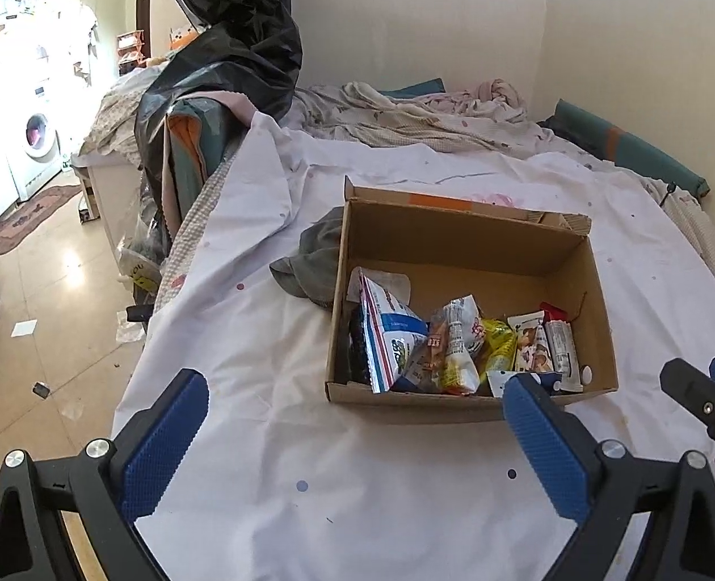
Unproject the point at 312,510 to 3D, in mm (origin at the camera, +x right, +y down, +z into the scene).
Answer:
(-37, 185, 249)

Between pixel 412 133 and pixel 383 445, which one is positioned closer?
pixel 383 445

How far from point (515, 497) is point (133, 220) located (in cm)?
84.0

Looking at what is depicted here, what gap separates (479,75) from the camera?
1.545m

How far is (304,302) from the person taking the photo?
1.419 feet

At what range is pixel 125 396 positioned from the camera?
301 millimetres

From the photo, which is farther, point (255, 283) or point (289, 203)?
point (289, 203)

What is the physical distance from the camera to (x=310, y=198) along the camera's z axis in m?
0.621

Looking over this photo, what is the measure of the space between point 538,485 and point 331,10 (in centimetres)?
183.9

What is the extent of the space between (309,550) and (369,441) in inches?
4.65

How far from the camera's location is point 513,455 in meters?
0.296

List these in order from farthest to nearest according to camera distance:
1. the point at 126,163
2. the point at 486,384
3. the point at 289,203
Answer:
1. the point at 126,163
2. the point at 289,203
3. the point at 486,384

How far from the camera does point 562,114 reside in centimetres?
132.0

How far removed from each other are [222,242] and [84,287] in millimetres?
1033

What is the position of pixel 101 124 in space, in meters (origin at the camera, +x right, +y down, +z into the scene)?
(-0.625, -0.396, 0.611)

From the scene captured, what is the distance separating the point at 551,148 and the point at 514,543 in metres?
1.183

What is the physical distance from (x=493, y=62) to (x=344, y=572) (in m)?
2.071

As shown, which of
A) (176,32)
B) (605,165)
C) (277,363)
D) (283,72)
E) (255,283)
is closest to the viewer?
(277,363)

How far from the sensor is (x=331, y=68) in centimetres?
146.5

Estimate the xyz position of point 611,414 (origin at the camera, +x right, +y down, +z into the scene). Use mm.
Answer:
(303, 153, 319)

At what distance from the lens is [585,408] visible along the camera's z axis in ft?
1.101

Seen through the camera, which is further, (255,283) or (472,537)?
(255,283)

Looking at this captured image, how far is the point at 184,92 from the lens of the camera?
511 mm
